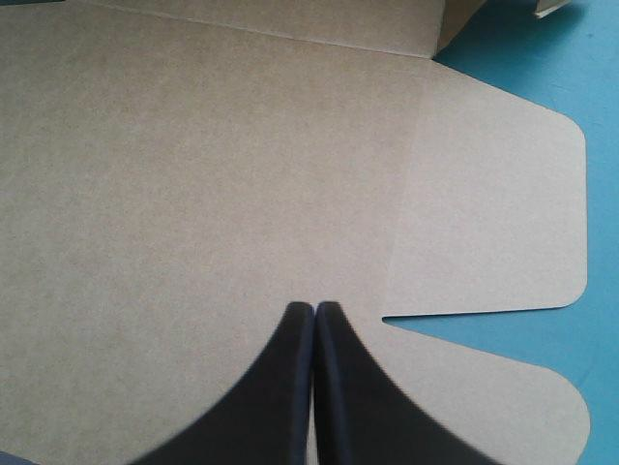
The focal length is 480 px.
larger camera distance the surface at 347,66 or the surface at 394,221: the surface at 347,66
the surface at 373,282 or the surface at 406,404 farther away: the surface at 373,282
the surface at 29,118 observed depth: 11.7 inches
